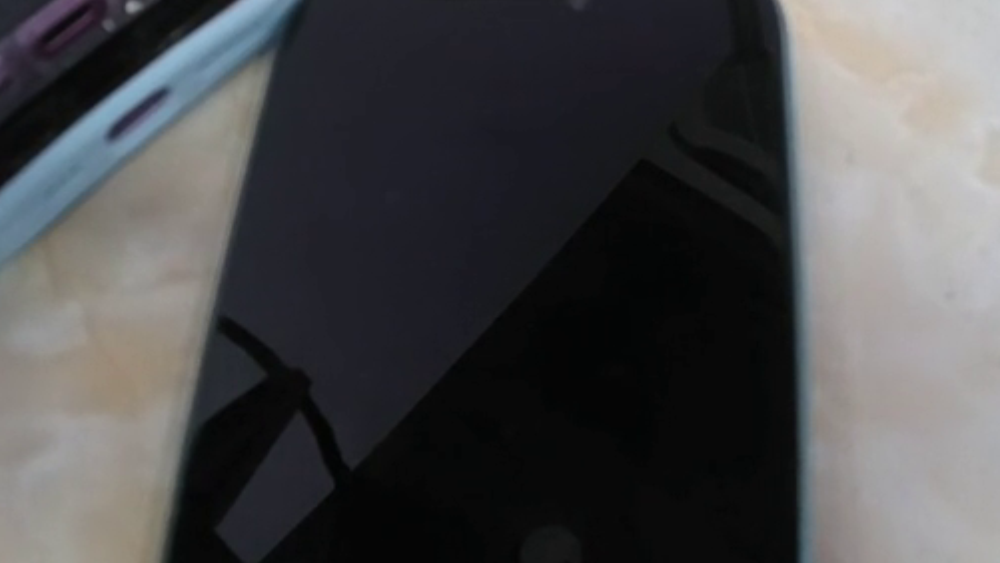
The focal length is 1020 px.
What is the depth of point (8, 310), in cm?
13.0
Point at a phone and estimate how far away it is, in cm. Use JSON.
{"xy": [509, 342], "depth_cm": 11.9}
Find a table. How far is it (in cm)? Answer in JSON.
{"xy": [989, 40], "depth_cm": 15.0}
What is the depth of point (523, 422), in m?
0.114
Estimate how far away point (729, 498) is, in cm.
10.9
